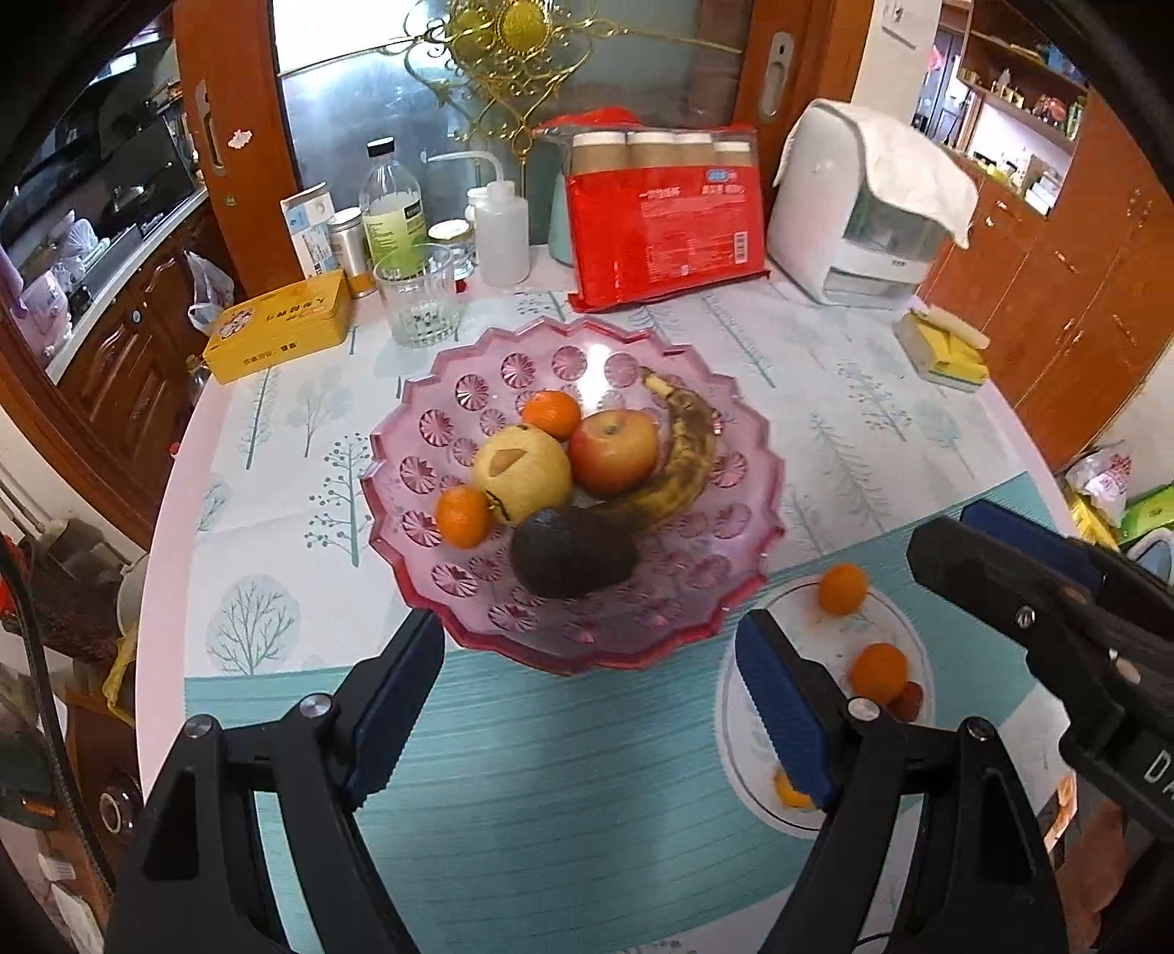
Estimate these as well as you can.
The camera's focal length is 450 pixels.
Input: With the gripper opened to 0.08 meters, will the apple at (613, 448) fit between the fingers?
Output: Yes.
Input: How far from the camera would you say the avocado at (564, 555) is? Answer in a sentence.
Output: The avocado at (564, 555) appears at a camera distance of 25.3 centimeters.
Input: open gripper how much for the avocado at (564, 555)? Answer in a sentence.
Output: The avocado at (564, 555) has a width of 7.2 centimeters.
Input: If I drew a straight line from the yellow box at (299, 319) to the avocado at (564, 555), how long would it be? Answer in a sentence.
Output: distance from the yellow box at (299, 319) to the avocado at (564, 555) is roughly 39.7 centimeters
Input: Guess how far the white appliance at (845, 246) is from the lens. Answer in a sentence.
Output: The camera is separated from the white appliance at (845, 246) by 43.6 centimeters.
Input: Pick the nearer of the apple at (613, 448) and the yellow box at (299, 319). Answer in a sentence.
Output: Comparing the apple at (613, 448) with the yellow box at (299, 319), the nearer to the camera is the apple.
